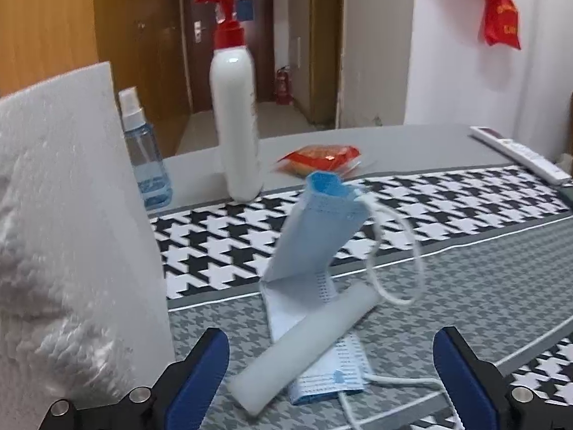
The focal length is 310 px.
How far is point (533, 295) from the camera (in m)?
0.203
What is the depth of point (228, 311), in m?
0.194
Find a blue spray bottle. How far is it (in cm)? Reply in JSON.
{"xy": [146, 158], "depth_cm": 26.4}
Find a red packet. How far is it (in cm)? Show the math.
Location: (323, 158)
Opposite edges: (277, 163), (359, 157)
Span in pixels = √((359 − 277)² + (163 − 157)²) = 82 px
True span ≈ 9.2 cm
Distance = focal length × true span / span in pixels = 310 × 9.2 / 82 = 34.8 cm
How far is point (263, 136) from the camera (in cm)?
251.2
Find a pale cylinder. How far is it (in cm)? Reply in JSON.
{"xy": [303, 357], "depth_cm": 15.5}
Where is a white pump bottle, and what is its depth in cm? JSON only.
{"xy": [237, 122], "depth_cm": 24.5}
